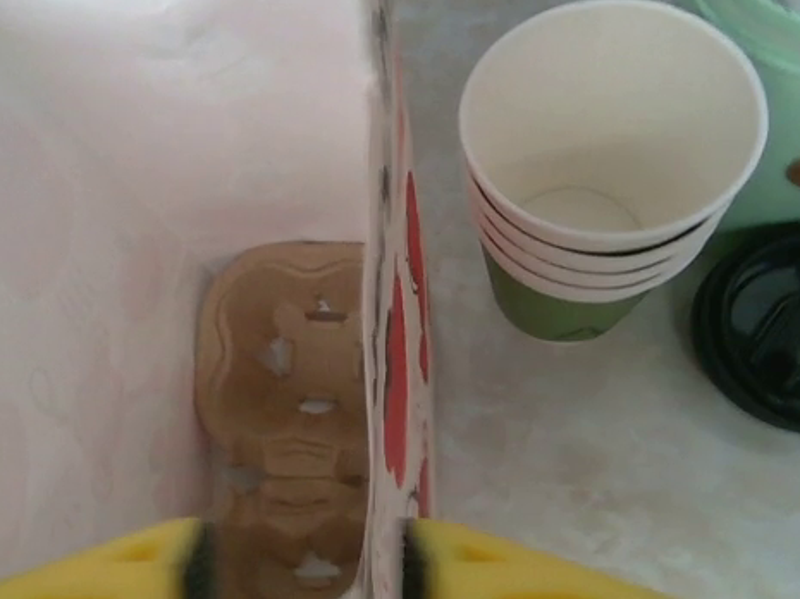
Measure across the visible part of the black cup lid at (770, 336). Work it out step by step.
Physical span: about 8.7 cm
Opposite edges: (770, 224), (770, 424)
Apparent span = 424 - 224 = 200 px
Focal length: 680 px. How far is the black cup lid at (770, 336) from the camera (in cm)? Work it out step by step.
Depth = focal length * physical span / apparent span = 680 * 8.7 / 200 = 29.6 cm
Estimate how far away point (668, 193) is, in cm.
25.4
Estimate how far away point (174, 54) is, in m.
0.192
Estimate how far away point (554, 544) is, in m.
0.308
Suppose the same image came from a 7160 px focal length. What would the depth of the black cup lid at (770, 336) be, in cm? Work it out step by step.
Depth = focal length * physical span / apparent span = 7160 * 8.7 / 200 = 311.5 cm
